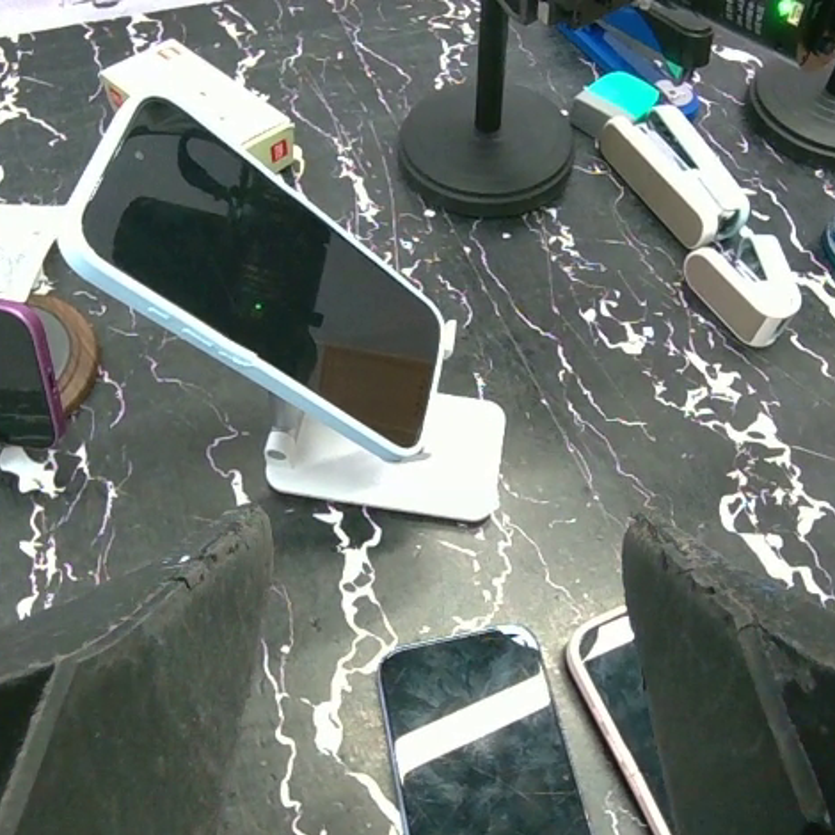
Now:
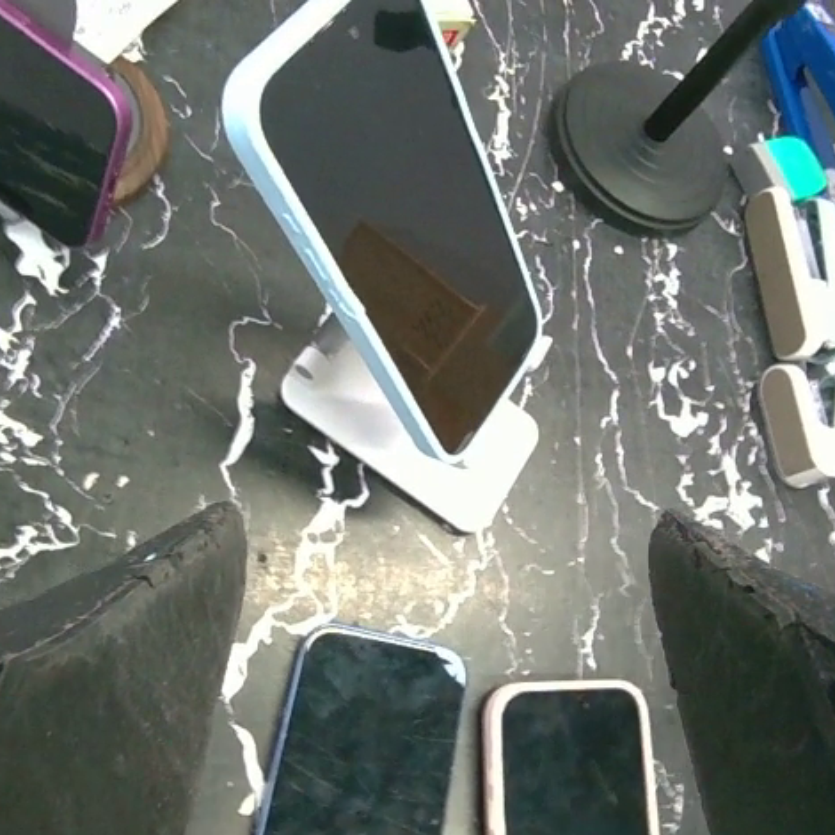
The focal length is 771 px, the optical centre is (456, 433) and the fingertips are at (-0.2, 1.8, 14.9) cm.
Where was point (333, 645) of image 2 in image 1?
[403, 665]
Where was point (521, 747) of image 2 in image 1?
[613, 675]
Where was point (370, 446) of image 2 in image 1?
[363, 489]
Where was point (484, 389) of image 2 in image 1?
[412, 383]
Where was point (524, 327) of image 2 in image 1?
[432, 330]
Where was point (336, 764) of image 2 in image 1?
[452, 765]
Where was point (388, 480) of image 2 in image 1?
[392, 510]
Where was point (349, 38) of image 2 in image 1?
[139, 161]
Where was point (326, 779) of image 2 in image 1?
[447, 781]
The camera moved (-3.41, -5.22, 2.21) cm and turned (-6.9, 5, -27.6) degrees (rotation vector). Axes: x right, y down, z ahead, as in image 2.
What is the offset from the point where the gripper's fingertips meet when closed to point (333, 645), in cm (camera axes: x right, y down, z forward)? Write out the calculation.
In image 1: (403, 665)
Lens distortion: small
With the camera's turn undone = (403, 665) rotated by (6.9, -5, 27.6) degrees = (260, 507)
Shift in y = 507 − 645 = -138 px
Pixels from centre = 507 − 433 = 74 px
Depth = (focal length × move down − pixels from centre × move ahead) ÷ shift = (771 × (-5.22) − 74 × 2.21) ÷ (-138) = (-4024.62 − 163.54) ÷ (-138) = -4188.16 ÷ (-138) = 30.3 cm
Right of the camera = (x − centre x) × depth ÷ focal length = (333 − 456) × 30.3 ÷ 771 = -4.8 cm
Down from the camera = (y − centre y) × depth ÷ focal length = (645 − 433) × 30.3 ÷ 771 = 8.3 cm
From the fingertips = (right, down, depth) − fingertips = (-4.8, 8.3, 30.3) − (-0.2, 1.8, 14.9) = (-4.6, 6.5, 15.4) cm
If I closed now, would that point be between the fingertips? no
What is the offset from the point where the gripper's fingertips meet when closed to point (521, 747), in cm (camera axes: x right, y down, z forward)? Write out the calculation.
In image 1: (613, 675)
Lens distortion: small
With the camera's turn undone = (613, 675) rotated by (6.9, -5, 27.6) degrees = (440, 605)
Shift in y = 605 − 747 = -142 px
Pixels from centre = 605 − 433 = 172 px
Depth = (focal length × move down − pixels from centre × move ahead) ÷ shift = (771 × (-5.22) − 172 × 2.21) ÷ (-142) = (-4024.62 − 380.12) ÷ (-142) = -4404.74 ÷ (-142) = 31.0 cm
Right of the camera = (x − centre x) × depth ÷ focal length = (521 − 456) × 31.0 ÷ 771 = 2.6 cm
Down from the camera = (y − centre y) × depth ÷ focal length = (747 − 433) × 31.0 ÷ 771 = 12.6 cm
From the fingertips = (right, down, depth) − fingertips = (2.6, 12.6, 31.0) − (-0.2, 1.8, 14.9) = (2.8, 10.8, 16.1) cm
If I closed now, would that point be between the fingertips? no
